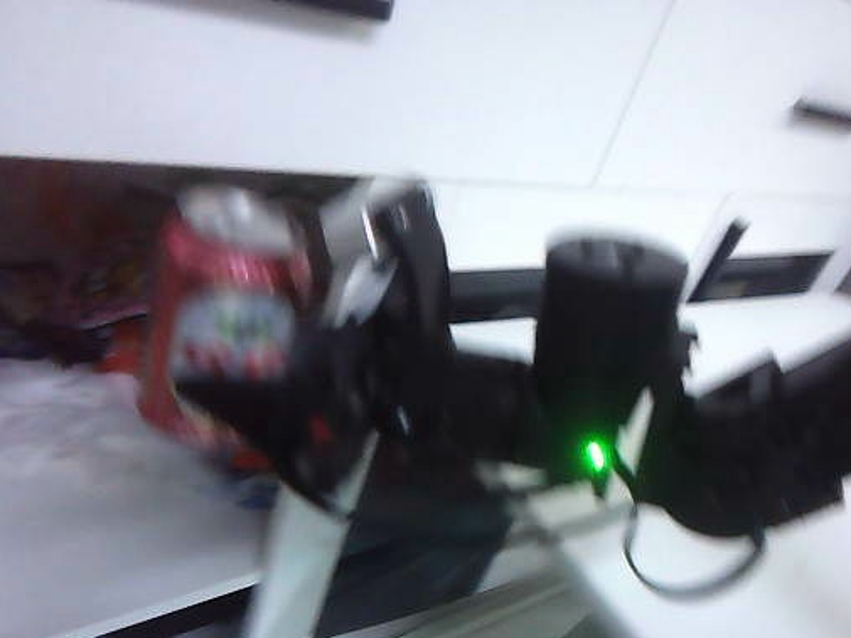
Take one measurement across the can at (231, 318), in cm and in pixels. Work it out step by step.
Physical size ≈ 5.9 cm
Edge pixels: (153, 309), (293, 326)
Size in the image = √((293 - 153)² + (326 - 309)²) = 141 px
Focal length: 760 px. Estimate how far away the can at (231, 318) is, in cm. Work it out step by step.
Depth = focal length · physical size / size in the image = 760 · 5.9 / 141 = 31.8 cm
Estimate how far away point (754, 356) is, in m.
0.753
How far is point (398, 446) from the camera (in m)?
0.352
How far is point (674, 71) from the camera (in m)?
0.563
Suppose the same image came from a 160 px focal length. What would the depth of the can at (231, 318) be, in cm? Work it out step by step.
Depth = focal length · physical size / size in the image = 160 · 5.9 / 141 = 6.7 cm
